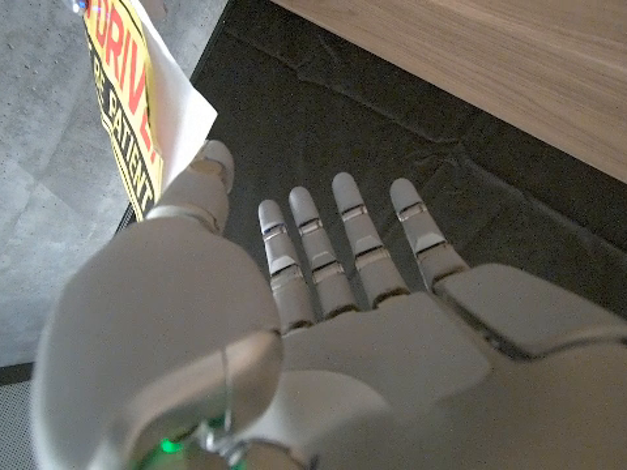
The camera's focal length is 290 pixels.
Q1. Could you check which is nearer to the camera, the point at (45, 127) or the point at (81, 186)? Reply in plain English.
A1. For the point at (45, 127) versus the point at (81, 186), closer to the camera is the point at (45, 127).

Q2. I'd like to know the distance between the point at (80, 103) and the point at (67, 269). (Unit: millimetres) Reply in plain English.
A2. distance from the point at (80, 103) to the point at (67, 269) is roughly 569mm

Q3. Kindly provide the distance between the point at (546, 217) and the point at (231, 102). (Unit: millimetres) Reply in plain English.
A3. Taking depth into account, the point at (546, 217) and the point at (231, 102) are 716mm apart.

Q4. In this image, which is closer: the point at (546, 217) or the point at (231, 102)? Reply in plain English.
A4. Of the two, the point at (546, 217) and the point at (231, 102), the one nearest the camera is the point at (546, 217).

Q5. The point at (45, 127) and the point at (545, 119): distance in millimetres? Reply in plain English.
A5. From the point at (45, 127) to the point at (545, 119) it is 1094mm.

